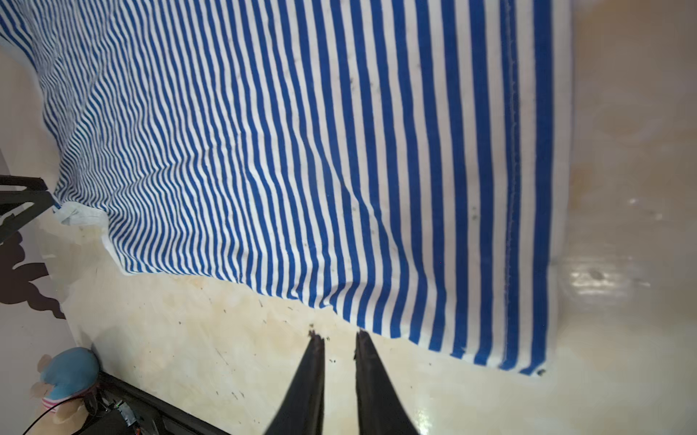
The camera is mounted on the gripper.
[INFO] the partly blue plush doll at (68, 372) distance to camera (cm): 40.7
[INFO] the bare cream table at (189, 339) distance to camera (cm): 25.8
[INFO] camera-to-spot at (131, 349) distance (cm): 35.8
[INFO] nearest to cam (the spot at (200, 76)|the spot at (542, 214)): spot at (542, 214)
